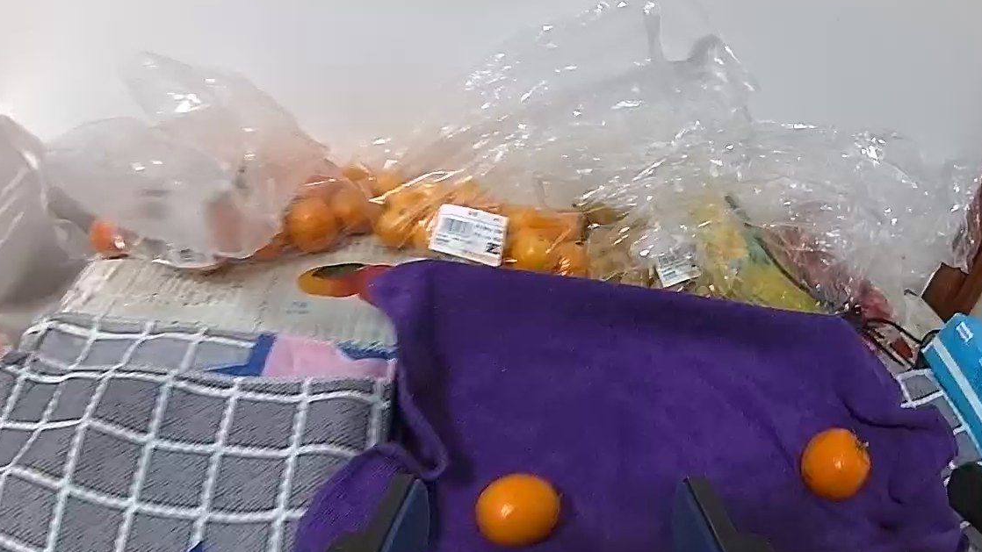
1. How do I get the small orange at x=518, y=509 to the location of the purple towel at x=631, y=408? Answer in camera directions: left/right, up/down, forward/back. Use cm.
right by 6.1, up by 3.3 and forward by 9.6
2. Would the small orange at x=518, y=509 turn out narrow enough for fingers spreading to 7 cm?
Yep.
